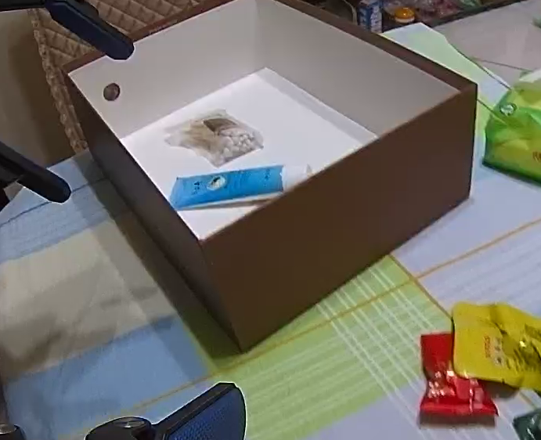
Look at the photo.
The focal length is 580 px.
### How far do you reckon the surface at (265, 27) is from the thin packets located at (523, 346)? Answer in a sentence.
The thin packets located at (523, 346) lie at a distance from the surface at (265, 27) of about 18.7 inches.

### Please determine how far apart the box located at (331, 209) and the surface at (246, 21) are. Answer in a sentence.
From the box located at (331, 209) to the surface at (246, 21) it is 14.2 inches.

### Distance of the thin packets located at (523, 346) from the lens? Answer in a sentence.
The distance between the camera and the thin packets located at (523, 346) comes out to 14.3 inches.

### depth from camera for the box located at (331, 209)
Answer in a sentence.
The z-distance from the camera to the box located at (331, 209) is 15.7 inches.

### Figure out whether the surface at (246, 21) or the surface at (377, 203) is nearer the camera. Answer in a sentence.
Between the surface at (377, 203) and the surface at (246, 21), the one more in the foreground is the surface at (377, 203).

### What is the distance between the camera and the surface at (366, 373)? Answer in a sentence.
The camera sees the surface at (366, 373) at a depth of 15.5 inches.

### What's the camera-distance offset of the surface at (265, 27) beyond the surface at (521, 355)? Answer in a sentence.
The additional distance from the camera to the surface at (265, 27), beyond the surface at (521, 355), is 12.1 inches.

### How far is the surface at (318, 229) from where the picture was taken? Answer in a sentence.
The camera sees the surface at (318, 229) at a depth of 15.8 inches.

